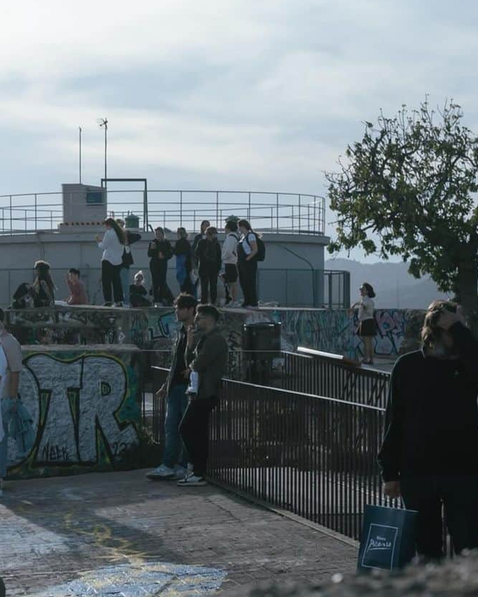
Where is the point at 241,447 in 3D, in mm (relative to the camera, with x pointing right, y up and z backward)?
(23, -1397, -11967)

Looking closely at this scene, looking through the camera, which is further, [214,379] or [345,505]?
[214,379]

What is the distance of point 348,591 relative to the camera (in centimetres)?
194

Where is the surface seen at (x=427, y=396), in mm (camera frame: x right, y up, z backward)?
(919, -478, -6241)

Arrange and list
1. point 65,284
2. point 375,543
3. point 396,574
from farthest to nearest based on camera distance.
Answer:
point 65,284 > point 375,543 > point 396,574

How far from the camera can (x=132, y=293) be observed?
87.3 ft

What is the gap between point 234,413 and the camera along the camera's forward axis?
12260 mm

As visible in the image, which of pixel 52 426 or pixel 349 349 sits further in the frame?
pixel 349 349

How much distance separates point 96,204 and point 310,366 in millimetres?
31020

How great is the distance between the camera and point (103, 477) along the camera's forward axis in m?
14.0

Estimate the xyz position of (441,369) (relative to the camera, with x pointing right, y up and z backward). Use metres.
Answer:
(0.99, -0.35, -6.25)

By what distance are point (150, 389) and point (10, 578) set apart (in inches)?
284

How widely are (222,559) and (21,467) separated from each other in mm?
5714

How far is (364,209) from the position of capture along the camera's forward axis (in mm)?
42958

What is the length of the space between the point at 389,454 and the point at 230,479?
582cm

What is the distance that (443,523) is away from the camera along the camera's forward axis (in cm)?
721

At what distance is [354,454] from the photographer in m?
9.44

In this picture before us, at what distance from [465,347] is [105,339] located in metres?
15.1

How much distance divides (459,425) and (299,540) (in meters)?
3.45

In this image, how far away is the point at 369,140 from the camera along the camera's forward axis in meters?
44.0

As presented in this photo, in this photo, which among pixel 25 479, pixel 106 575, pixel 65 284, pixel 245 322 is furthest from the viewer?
pixel 65 284

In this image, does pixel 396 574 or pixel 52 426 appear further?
pixel 52 426

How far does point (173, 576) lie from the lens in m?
8.36
